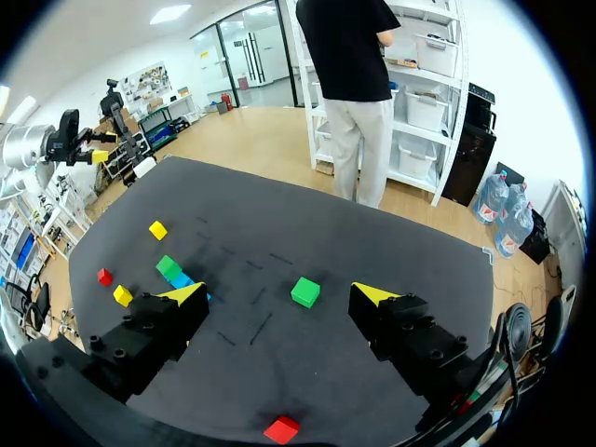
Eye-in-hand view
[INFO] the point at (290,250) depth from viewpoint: 34 centimeters
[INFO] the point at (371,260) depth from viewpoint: 30 centimeters
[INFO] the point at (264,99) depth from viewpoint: 328 centimeters
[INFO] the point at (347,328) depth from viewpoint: 23 centimeters
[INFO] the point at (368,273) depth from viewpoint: 29 centimeters
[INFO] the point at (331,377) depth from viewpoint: 19 centimeters
